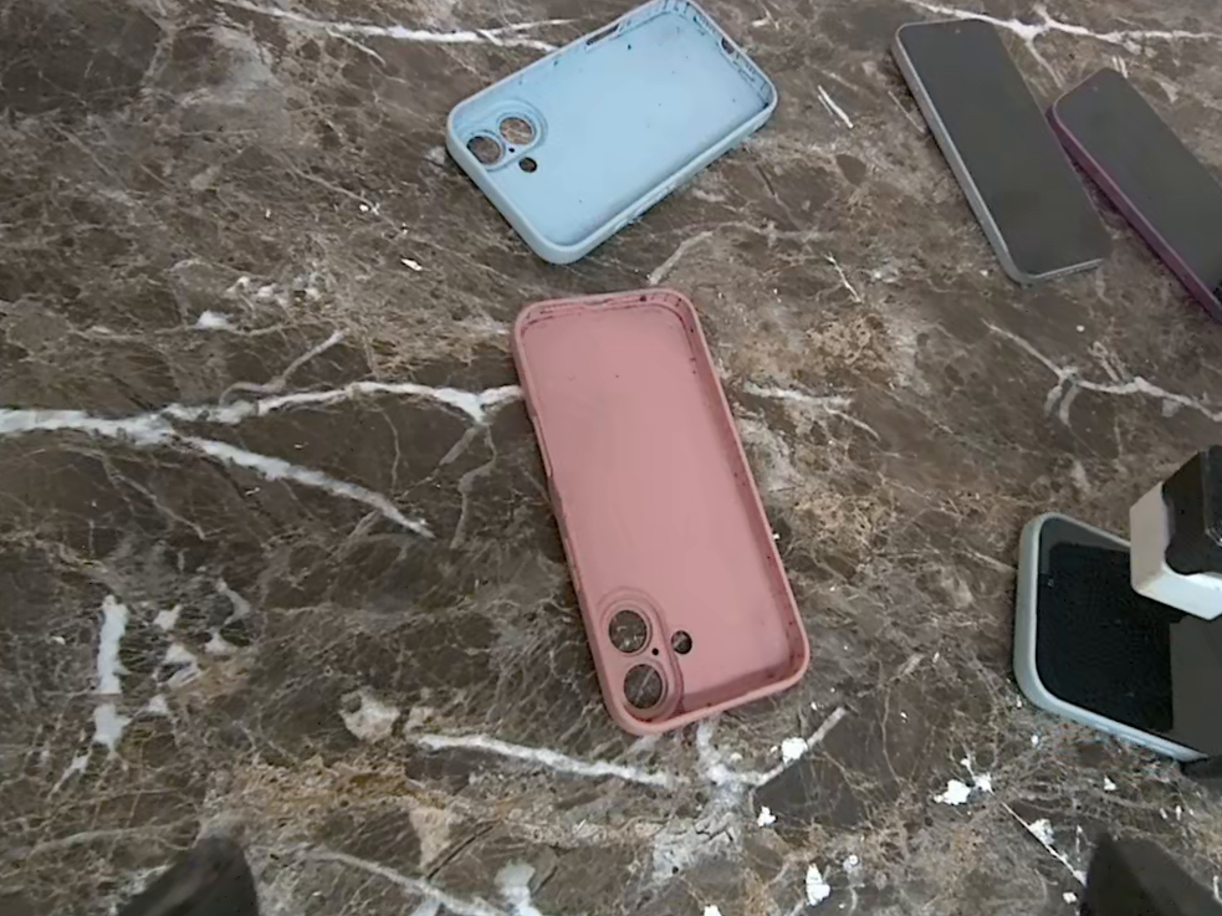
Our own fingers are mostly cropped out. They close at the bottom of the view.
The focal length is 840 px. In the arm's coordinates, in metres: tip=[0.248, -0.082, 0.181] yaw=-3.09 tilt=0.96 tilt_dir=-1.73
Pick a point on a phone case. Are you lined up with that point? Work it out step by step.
Phone case: pixel (686, 603)
Spot straight below the gripper: (488, 887)
Offset right in the picture ≈ 0.061 m
Offset up in the picture ≈ 0.082 m
Picture right, in the arm's axes = (cos(yaw), sin(yaw)) = (cos(-3.09), sin(-3.09)) = (-0.999, -0.052)
Picture up, in the arm's axes = (-sin(yaw), cos(yaw)) = (0.052, -0.999)
Move = offset right × picture right + offset up × picture up = 0.061 × (-0.999, -0.052) + 0.082 × (0.052, -0.999) = (-0.057, -0.085) m
Goal = tip + move = (0.248, -0.082) + (-0.057, -0.085) = (0.191, -0.167) m
Length of the move = √((-0.057)² + (-0.085)²) = 0.102 m
Lined up (within 0.02 m)? 0.102 ≥ 0.02, so no
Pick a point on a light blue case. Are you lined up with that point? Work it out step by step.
Light blue case: pixel (645, 96)
Spot straight below the gripper: (488, 887)
Offset right in the picture ≈ 0.042 m
Offset up in the picture ≈ 0.294 m
Picture right, in the arm's axes = (cos(yaw), sin(yaw)) = (cos(-3.09), sin(-3.09)) = (-0.999, -0.052)
Picture up, in the arm's axes = (-sin(yaw), cos(yaw)) = (0.052, -0.999)
Move = offset right × picture right + offset up × picture up = 0.042 × (-0.999, -0.052) + 0.294 × (0.052, -0.999) = (-0.027, -0.296) m
Goal = tip + move = (0.248, -0.082) + (-0.027, -0.296) = (0.221, -0.378) m
Length of the move = √((-0.027)² + (-0.296)²) = 0.297 m
Lined up (within 0.02 m)? 0.297 ≥ 0.02, so no
